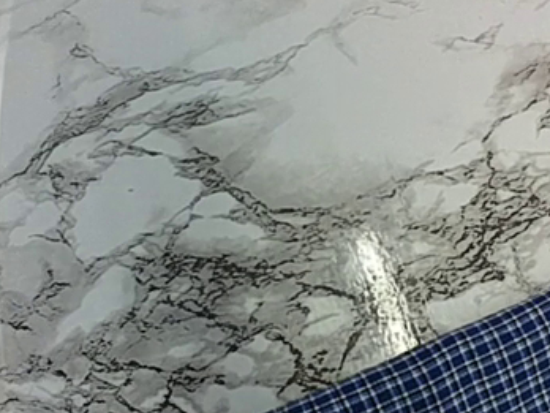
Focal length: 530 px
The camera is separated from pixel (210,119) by 227 mm.
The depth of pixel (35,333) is 197 mm.
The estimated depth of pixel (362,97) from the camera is 222 mm.
